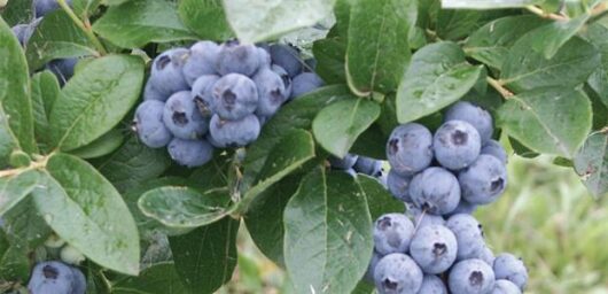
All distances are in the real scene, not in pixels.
range the spot at [134, 100] to the spot at [540, 38]: 13.3 cm
the blueberry at pixel [410, 148] distance from viewpoint: 49.6 cm
estimated 3D distance, the blueberry cluster at pixel [217, 95] to the green leaf at pixel [88, 214]: 5.6 cm
depth at the spot at [400, 250]: 50.1 cm
